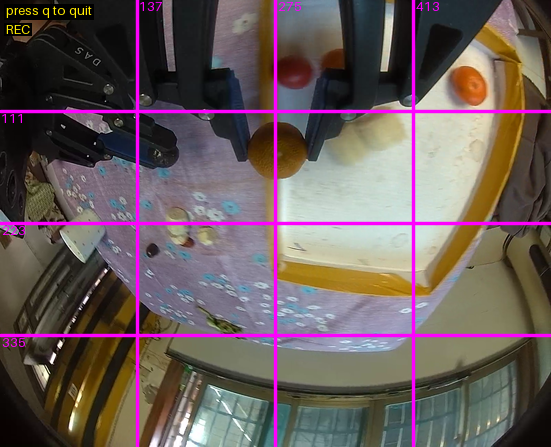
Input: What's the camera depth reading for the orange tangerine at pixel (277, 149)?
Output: about 10.3cm
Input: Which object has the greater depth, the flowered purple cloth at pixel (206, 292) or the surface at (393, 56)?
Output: the flowered purple cloth at pixel (206, 292)
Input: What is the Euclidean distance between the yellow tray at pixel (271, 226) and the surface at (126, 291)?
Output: about 151.0cm
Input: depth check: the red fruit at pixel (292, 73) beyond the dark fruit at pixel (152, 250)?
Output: no
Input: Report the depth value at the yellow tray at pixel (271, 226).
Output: about 22.0cm
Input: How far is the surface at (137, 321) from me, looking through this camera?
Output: about 111.7cm
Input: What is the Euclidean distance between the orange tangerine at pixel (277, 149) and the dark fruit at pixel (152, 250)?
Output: about 36.2cm
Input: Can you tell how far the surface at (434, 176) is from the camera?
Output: about 17.3cm
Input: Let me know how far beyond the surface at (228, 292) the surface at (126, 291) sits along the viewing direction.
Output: about 72.7cm
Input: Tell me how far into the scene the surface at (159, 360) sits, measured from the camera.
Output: about 101.5cm
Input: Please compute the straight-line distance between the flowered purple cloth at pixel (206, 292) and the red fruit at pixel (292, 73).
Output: about 44.1cm
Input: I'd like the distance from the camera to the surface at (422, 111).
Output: about 14.2cm
